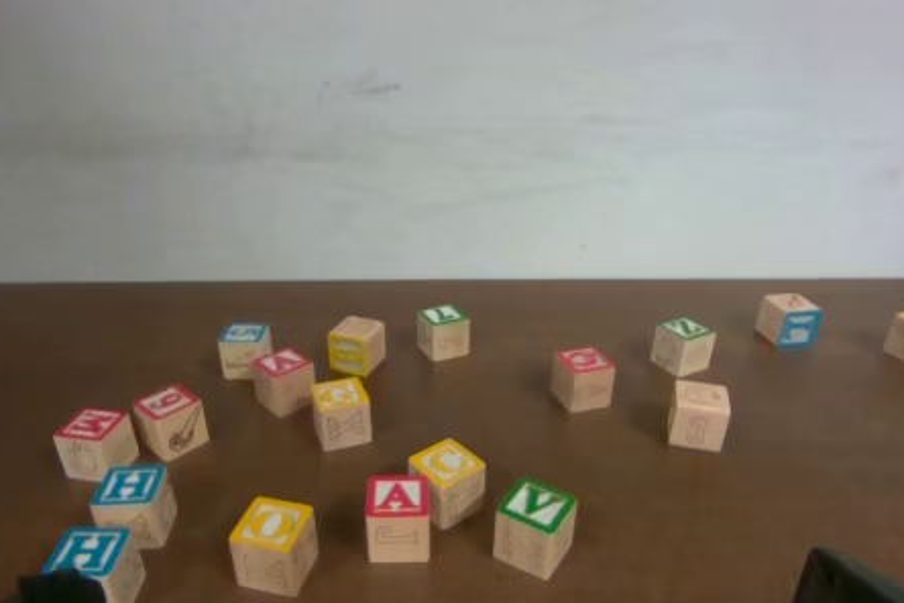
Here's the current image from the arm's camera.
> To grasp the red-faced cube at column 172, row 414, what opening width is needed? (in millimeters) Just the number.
37
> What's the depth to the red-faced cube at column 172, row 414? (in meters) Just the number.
0.383
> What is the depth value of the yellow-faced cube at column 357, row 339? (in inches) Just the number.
18.2
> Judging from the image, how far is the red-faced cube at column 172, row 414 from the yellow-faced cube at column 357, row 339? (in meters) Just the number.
0.135
